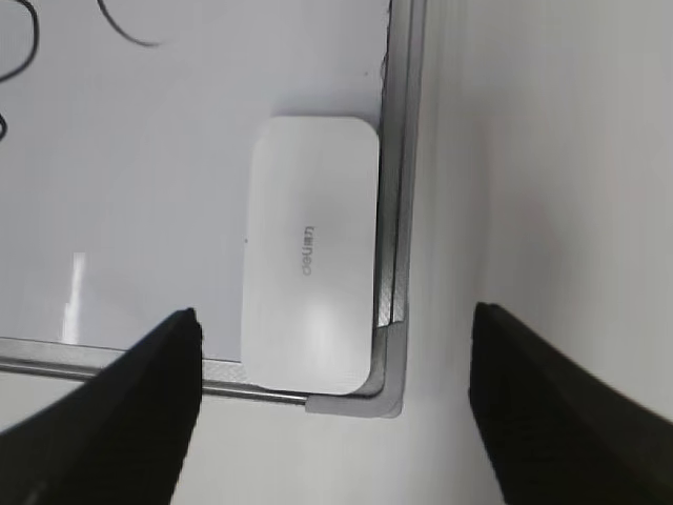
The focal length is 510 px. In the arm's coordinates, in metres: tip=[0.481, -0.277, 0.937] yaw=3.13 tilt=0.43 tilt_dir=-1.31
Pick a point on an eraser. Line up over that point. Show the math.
Eraser: at (309, 253)
Going straight down, the gripper lands at: (359, 284)
Gap right in the image ≈ -0.024 m
Gap up in the image ≈ 0.014 m
Image right, in the arm's axes = (cos(yaw), sin(yaw)) = (cos(3.13), sin(3.13)) = (-1.000, 0.012)
Image up, in the arm's axes = (-sin(yaw), cos(yaw)) = (-0.012, -1.000)
Move = gap right · image right + gap up · image up = -0.024 · (-1.000, 0.012) + 0.014 · (-0.012, -1.000) = (0.024, -0.014) m
New position = tip + move = (0.481, -0.277) + (0.024, -0.014) = (0.505, -0.291) m
Distance to move = √(0.024² + (-0.014)²) = 0.028 m
Lined up to begin with (within 0.02 m)? 0.028 ≥ 0.02, so no
